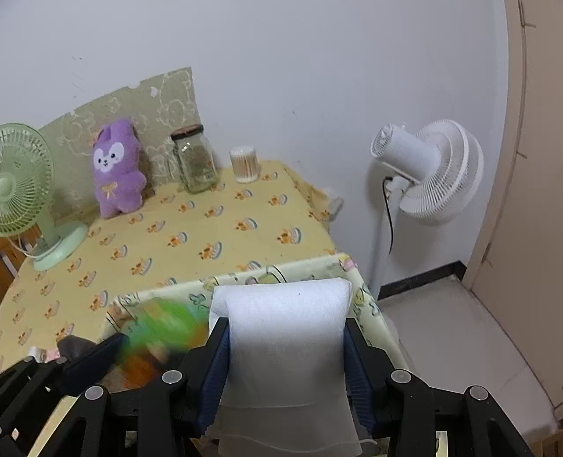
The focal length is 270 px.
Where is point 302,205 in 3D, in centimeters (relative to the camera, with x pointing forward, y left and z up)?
(46.3, -3.6, 4.0)

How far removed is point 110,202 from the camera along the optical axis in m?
0.519

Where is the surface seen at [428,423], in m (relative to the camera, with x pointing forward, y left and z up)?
(0.048, -0.038, -0.048)

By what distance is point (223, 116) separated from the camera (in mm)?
600

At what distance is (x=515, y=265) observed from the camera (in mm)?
777

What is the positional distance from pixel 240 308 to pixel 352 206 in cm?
75.5

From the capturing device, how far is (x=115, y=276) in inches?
14.36

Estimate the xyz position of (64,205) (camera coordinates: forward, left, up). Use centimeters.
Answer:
(58.7, 61.6, 8.4)

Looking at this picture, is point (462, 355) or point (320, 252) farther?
point (462, 355)

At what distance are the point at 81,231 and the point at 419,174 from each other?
0.792m

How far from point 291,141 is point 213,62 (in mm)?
281

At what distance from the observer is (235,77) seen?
557 mm

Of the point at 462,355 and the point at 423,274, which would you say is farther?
the point at 423,274

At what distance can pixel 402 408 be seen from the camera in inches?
2.21

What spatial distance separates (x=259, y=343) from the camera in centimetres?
10.1

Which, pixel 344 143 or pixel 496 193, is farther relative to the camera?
pixel 496 193

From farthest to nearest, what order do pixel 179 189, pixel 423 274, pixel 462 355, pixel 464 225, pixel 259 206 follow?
pixel 423 274 > pixel 464 225 > pixel 462 355 > pixel 179 189 > pixel 259 206

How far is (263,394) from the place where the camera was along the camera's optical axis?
99mm

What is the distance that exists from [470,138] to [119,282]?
750 millimetres

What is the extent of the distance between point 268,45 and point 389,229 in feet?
1.844

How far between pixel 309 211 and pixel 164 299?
30.4 centimetres

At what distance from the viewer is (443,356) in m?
0.847

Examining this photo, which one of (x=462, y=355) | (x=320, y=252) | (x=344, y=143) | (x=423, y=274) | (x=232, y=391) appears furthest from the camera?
(x=423, y=274)
